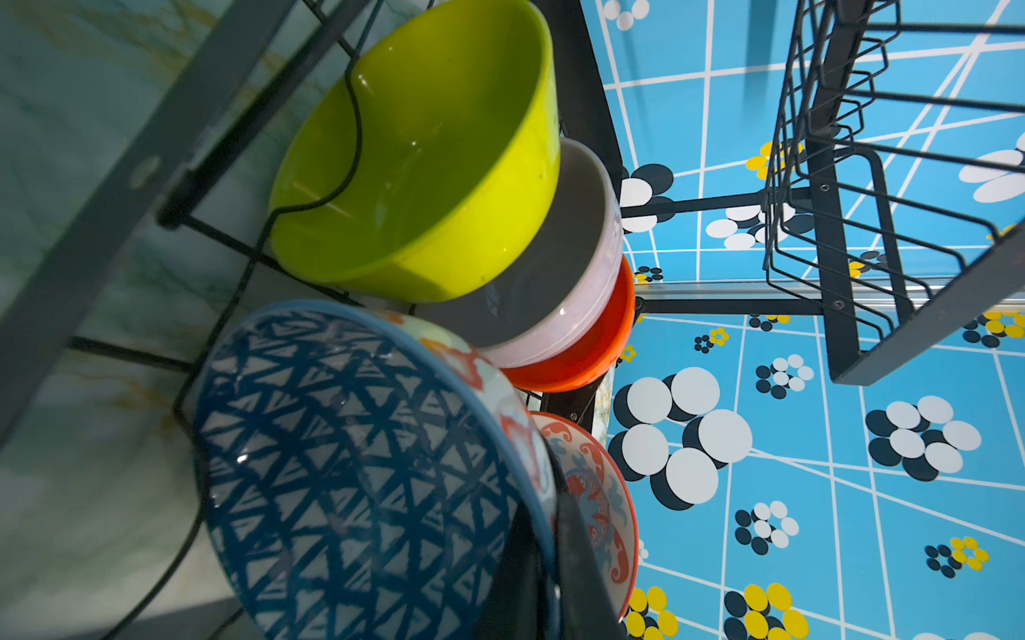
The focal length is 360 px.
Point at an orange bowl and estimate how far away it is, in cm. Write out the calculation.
Pixel: (587, 354)
Edge pixels: (532, 391), (634, 297)
Apparent size = sqrt((634 - 532)^2 + (391 - 297)^2) = 139 px
Physical size ≈ 8.2 cm
Distance = focal length * physical size / apparent size = 360 * 8.2 / 139 = 21.2 cm
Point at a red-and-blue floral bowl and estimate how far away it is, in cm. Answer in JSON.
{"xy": [598, 498], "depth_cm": 21.7}
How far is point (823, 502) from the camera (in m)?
0.481
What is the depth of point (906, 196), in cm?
40.8
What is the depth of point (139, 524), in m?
0.116
